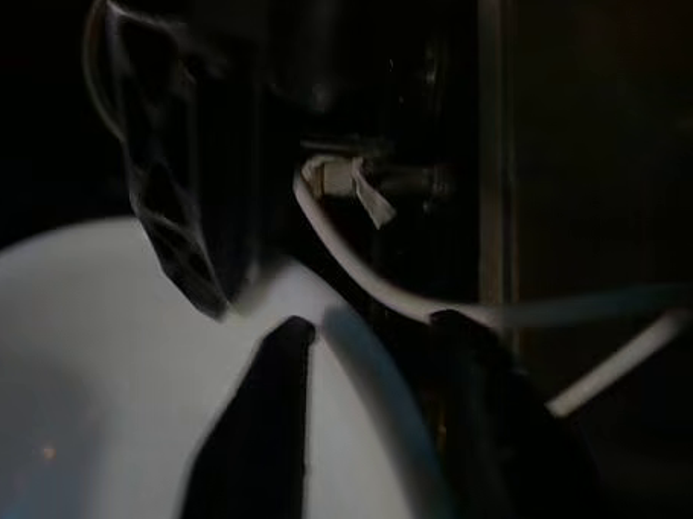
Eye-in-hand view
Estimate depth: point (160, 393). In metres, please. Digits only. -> 0.149
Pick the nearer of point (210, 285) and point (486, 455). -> point (486, 455)
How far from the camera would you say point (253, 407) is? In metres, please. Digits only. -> 0.079
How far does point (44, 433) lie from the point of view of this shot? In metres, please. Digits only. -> 0.160
